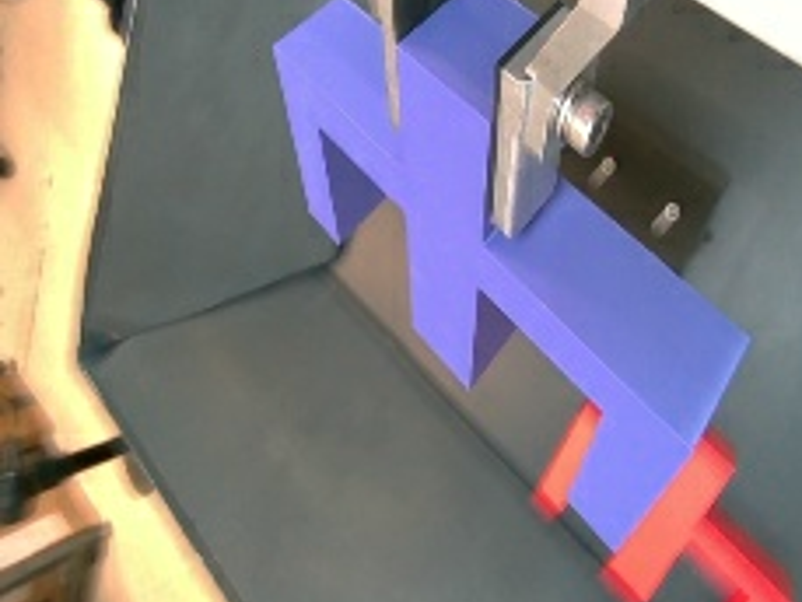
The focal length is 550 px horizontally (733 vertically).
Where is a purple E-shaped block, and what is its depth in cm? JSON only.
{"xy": [660, 362], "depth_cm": 13.1}
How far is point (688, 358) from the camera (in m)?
0.13
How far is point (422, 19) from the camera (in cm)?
13.7
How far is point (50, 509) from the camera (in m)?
2.17
